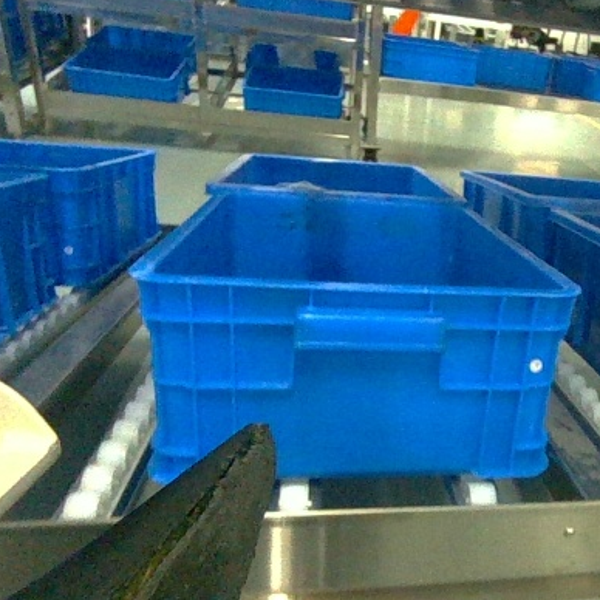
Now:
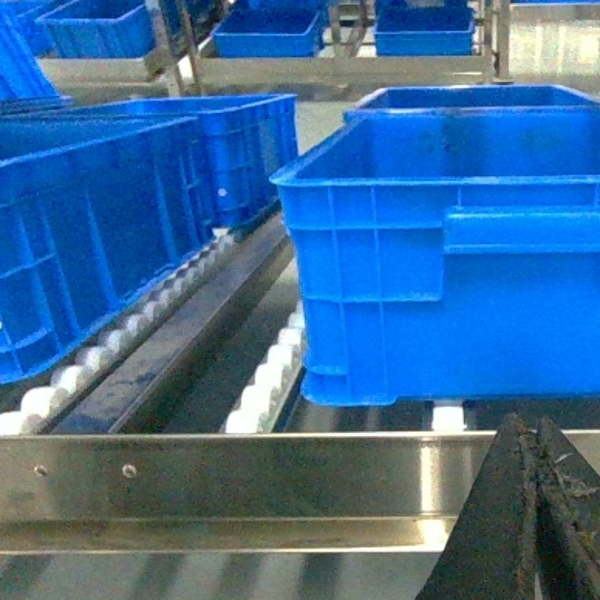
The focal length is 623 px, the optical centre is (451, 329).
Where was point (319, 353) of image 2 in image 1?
[168, 435]
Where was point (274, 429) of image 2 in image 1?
[116, 509]
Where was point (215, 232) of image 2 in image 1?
[58, 291]
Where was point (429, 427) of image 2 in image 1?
[276, 507]
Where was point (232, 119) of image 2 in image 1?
[86, 178]
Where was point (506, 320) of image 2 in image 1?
[351, 407]
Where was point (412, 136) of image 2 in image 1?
[273, 213]
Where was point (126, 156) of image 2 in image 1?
out of view
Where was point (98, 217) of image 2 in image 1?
out of view
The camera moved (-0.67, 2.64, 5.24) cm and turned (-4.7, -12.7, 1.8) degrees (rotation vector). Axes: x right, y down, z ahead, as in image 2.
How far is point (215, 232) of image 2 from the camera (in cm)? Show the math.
In image 1: (58, 291)
Lens distortion: small
Corrected for the turn = (58, 291) rotated by (4.7, 12.7, -1.8) degrees = (226, 255)
Parallax in y = 255 - 232 = 23 px
Pixels from centre = 255 - 329 = -74 px
Depth = (focal length * move down - pixels from centre * move ahead) / parallax = (623 * 2.64 - (-74) * 5.24) / 23 = (1644.72 - (-387.76)) / 23 = 2032.48 / 23 = 88.4 cm
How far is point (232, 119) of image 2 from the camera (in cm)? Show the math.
In image 1: (86, 178)
Lens distortion: small
Corrected for the turn = (86, 178) rotated by (4.7, 12.7, -1.8) degrees = (242, 149)
Parallax in y = 149 - 119 = 30 px
Pixels from centre = 149 - 329 = -180 px
Depth = (focal length * move down - pixels from centre * move ahead) / parallax = (623 * 2.64 - (-180) * 5.24) / 30 = (1644.72 - (-943.2)) / 30 = 2587.92 / 30 = 86.3 cm
